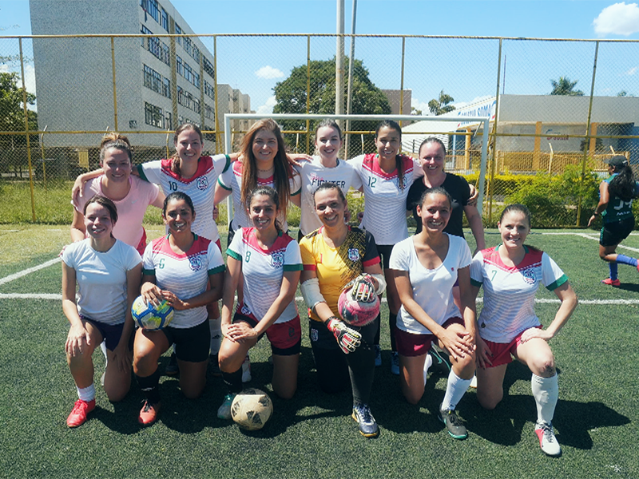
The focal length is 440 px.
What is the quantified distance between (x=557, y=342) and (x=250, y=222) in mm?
3072

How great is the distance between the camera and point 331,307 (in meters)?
3.20

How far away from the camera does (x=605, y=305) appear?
5242 millimetres

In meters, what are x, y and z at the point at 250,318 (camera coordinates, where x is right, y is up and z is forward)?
(-0.50, -0.57, 3.18)

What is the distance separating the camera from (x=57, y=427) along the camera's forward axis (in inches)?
111

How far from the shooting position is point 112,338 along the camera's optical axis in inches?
123

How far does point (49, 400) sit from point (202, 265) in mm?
1435

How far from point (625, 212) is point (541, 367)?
4.72m

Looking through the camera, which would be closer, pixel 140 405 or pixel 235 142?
pixel 140 405

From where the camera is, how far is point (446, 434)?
9.17ft

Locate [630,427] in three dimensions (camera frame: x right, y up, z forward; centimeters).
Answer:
(201, -121, 285)

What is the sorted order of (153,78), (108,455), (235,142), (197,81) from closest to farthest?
(108,455) → (235,142) → (153,78) → (197,81)

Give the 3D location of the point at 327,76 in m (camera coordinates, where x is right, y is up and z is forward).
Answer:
(0.23, 4.48, 12.14)

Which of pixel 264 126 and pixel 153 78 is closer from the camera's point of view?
pixel 264 126

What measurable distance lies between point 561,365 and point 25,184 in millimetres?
17093

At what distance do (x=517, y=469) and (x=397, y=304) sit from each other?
1.38 meters

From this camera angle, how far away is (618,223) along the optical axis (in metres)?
6.17

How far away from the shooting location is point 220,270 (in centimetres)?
317

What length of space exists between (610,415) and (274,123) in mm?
3250

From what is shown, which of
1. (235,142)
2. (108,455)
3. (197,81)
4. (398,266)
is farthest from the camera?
(197,81)

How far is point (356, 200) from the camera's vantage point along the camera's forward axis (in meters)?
11.4

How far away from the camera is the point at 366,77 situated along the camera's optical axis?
43.6 feet

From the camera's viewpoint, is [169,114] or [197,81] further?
[197,81]
